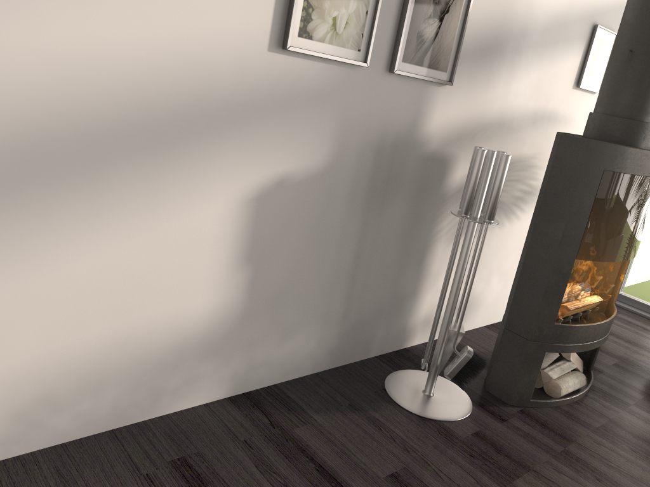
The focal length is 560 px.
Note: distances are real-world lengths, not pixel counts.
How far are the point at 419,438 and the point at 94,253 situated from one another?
4.60ft

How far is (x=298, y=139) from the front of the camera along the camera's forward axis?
2.06 meters

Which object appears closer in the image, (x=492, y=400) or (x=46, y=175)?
(x=46, y=175)

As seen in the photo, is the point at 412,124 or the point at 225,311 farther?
the point at 412,124

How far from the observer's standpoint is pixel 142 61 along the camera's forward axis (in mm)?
1603

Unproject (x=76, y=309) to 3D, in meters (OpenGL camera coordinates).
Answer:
(-0.76, -0.27, -1.71)

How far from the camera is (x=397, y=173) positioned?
247 cm

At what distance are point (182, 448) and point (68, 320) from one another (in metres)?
0.59

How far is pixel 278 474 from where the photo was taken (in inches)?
73.7

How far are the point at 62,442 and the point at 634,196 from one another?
2.40 m

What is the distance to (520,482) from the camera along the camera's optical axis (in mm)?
2063

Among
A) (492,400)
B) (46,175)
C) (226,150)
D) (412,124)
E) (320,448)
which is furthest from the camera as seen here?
(492,400)

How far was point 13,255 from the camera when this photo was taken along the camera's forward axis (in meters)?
1.54

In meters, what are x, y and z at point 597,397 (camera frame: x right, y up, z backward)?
(1.37, -0.88, -2.82)

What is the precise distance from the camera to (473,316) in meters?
3.33

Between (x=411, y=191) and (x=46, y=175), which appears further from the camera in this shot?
(x=411, y=191)

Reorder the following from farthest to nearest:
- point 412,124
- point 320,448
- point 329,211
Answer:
point 412,124 > point 329,211 > point 320,448

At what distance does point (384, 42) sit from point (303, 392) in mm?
1466

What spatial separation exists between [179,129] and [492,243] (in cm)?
206

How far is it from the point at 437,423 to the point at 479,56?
1641 mm

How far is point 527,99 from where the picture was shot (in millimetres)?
2964

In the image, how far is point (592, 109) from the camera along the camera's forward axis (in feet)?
11.4

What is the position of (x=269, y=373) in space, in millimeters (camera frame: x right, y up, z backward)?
(-232, -632, -2346)
